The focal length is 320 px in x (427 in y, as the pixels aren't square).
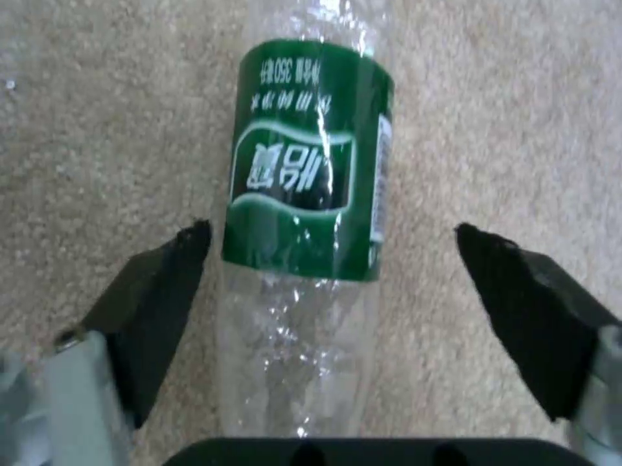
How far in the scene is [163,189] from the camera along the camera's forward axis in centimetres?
14.5

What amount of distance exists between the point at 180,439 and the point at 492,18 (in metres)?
0.27

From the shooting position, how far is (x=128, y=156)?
0.14 meters

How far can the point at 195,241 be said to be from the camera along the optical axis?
0.367ft

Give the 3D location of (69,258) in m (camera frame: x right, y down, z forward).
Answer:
(-0.104, 0.008, 0.133)

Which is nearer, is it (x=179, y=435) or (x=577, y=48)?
(x=179, y=435)

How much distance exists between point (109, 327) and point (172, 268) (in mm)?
25

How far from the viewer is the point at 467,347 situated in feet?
0.65

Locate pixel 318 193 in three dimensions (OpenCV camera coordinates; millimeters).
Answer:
(2, -10, 105)

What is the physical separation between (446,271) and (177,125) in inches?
6.42

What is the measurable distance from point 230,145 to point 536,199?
20.9cm

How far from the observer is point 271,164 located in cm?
10.5

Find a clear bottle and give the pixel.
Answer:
(304, 195)

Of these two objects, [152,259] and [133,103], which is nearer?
[152,259]

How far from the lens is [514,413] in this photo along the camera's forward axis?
207mm

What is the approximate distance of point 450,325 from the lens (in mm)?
193

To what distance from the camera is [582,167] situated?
0.781ft

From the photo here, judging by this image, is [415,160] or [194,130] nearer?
[194,130]
